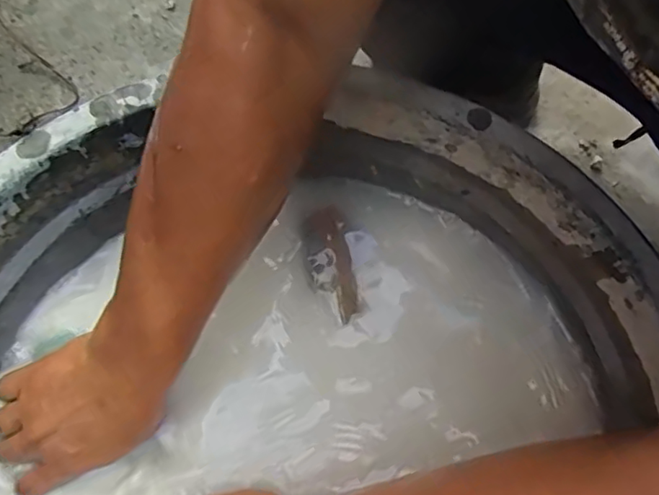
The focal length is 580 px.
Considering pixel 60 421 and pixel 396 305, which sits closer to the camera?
pixel 60 421

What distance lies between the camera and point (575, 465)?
27.0 cm

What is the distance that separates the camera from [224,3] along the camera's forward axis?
0.870 feet

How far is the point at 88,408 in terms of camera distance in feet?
1.253

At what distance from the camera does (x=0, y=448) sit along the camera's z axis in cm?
41.2

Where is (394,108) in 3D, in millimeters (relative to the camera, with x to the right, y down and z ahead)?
(47, -100, 417)

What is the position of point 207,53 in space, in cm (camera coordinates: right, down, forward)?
(-5.9, -9.3, 27.8)

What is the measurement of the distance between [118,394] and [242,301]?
11.9 cm

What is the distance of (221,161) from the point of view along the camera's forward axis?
302mm

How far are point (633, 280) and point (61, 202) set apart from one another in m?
0.403

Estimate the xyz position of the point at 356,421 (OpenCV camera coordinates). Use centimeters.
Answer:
(2.1, 13.6, 45.0)

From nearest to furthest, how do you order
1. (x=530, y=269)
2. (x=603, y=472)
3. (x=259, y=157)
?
(x=603, y=472) < (x=259, y=157) < (x=530, y=269)

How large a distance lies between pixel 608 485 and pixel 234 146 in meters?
0.237

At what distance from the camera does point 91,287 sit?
1.513 ft

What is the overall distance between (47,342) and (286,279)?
19.1cm

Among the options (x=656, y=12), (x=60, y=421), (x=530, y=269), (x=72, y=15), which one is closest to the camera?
(x=656, y=12)

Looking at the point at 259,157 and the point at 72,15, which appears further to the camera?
the point at 72,15

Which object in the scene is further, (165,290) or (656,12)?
(165,290)

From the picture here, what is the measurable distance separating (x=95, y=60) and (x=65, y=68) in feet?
0.117

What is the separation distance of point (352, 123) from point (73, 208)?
0.220 meters

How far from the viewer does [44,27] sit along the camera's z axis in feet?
2.297

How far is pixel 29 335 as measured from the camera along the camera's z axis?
0.444 metres

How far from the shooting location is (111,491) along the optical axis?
41.3 centimetres
